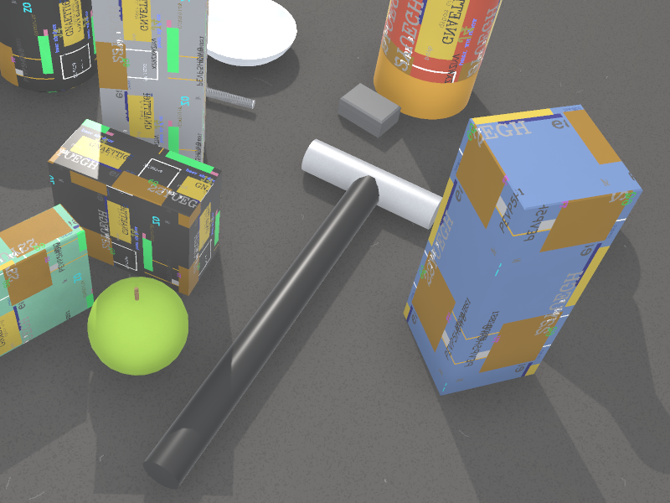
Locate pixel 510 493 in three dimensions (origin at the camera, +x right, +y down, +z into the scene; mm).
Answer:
(108, 149, 528)

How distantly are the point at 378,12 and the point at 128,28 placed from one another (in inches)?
14.48

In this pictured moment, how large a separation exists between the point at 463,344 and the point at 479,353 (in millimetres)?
21

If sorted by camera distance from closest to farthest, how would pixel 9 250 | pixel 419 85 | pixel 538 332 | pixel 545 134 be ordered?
pixel 545 134 → pixel 9 250 → pixel 538 332 → pixel 419 85

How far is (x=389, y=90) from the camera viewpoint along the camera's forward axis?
73.7 centimetres

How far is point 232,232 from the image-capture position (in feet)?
2.069

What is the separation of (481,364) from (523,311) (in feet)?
0.183

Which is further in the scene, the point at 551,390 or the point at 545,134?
the point at 551,390

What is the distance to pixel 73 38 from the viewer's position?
0.665 m

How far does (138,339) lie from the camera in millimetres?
506

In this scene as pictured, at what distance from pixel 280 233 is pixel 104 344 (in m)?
0.174

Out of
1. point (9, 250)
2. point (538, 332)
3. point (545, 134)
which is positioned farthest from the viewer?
point (538, 332)

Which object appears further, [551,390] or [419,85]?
[419,85]

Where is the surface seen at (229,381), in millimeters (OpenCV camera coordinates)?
(-64, 79, 522)

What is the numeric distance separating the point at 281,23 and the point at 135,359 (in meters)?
0.386

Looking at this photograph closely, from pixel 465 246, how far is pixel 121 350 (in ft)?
0.693

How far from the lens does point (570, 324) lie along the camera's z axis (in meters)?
0.619

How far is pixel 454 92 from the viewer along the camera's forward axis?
726 mm

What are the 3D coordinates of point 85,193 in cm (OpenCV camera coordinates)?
(-15.9, -3.7, 54.8)

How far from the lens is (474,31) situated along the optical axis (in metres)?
0.679

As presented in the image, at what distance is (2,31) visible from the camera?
65.1cm

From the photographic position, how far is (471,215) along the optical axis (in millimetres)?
482
